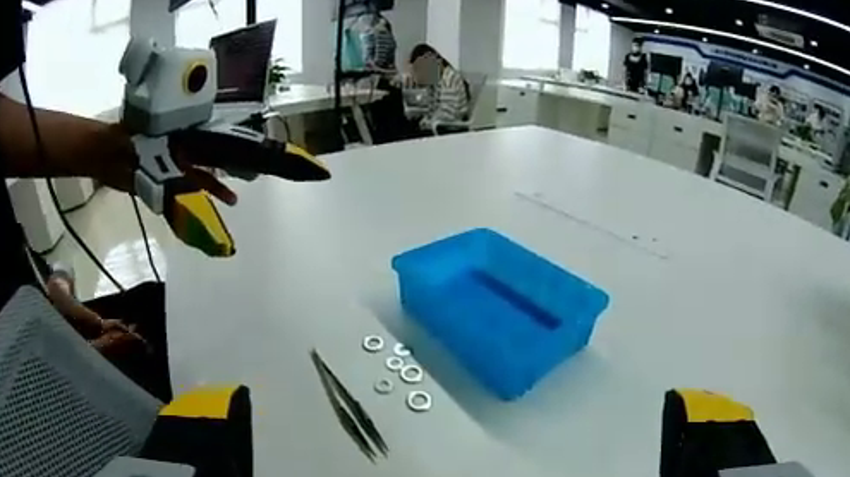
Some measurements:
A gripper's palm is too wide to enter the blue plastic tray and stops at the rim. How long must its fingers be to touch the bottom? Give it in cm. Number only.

5.2

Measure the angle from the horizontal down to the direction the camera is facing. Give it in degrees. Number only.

28

